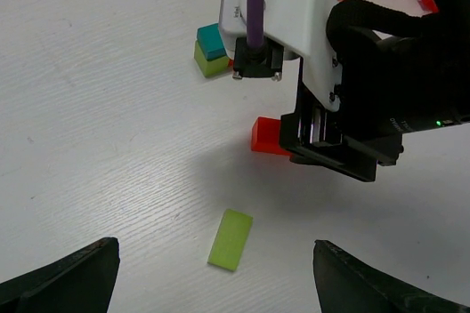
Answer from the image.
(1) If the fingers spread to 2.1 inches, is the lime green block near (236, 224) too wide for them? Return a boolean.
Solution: false
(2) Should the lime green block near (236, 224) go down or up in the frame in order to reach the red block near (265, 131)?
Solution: up
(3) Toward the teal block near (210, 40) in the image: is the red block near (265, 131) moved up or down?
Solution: up
